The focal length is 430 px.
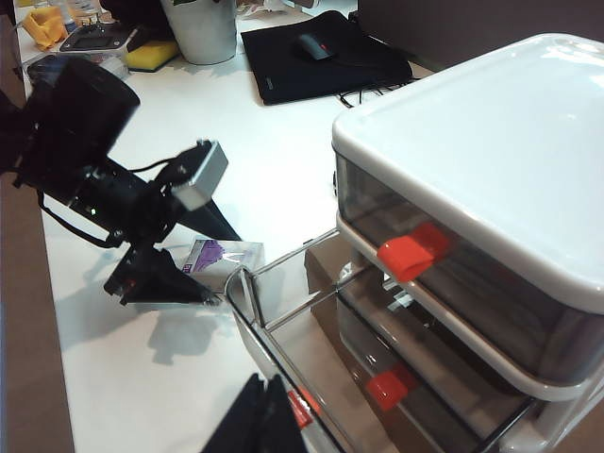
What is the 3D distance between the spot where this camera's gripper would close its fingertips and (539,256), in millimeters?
86

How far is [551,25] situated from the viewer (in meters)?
0.583

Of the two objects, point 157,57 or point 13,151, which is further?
point 157,57

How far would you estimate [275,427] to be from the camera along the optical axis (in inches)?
3.17

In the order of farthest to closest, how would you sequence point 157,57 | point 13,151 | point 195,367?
point 157,57
point 195,367
point 13,151

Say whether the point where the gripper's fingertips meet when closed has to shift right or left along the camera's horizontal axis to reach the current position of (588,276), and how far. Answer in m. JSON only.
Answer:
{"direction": "right", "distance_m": 0.085}

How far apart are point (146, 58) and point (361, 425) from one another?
86.9 centimetres

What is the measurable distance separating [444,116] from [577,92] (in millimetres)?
66

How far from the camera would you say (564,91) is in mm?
200

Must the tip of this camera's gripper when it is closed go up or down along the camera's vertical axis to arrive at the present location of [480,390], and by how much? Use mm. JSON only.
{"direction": "down", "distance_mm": 35}

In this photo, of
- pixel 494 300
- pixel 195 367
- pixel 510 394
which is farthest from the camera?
pixel 195 367

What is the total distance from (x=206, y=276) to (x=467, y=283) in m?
0.316

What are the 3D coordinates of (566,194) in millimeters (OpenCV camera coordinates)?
(87, -10, 145)

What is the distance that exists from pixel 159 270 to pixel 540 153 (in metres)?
0.307

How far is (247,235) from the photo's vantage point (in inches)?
20.21

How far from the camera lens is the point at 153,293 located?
1.265ft

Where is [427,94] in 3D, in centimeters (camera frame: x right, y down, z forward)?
(5.7, -6.2, 20.4)

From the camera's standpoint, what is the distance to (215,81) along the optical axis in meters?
0.864

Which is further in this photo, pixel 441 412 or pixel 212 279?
pixel 212 279

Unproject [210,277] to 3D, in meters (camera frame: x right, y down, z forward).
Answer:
(-0.096, 0.053, 0.428)

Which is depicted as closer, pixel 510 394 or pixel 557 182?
pixel 557 182

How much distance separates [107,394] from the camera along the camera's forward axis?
0.374 m

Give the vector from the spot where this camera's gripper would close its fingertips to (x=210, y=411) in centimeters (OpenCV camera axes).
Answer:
(-7.1, 11.6, 25.9)

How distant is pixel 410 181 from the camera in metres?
0.156

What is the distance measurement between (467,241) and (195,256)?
34.5cm

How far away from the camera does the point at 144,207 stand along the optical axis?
1.209ft

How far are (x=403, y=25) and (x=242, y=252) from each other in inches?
24.77
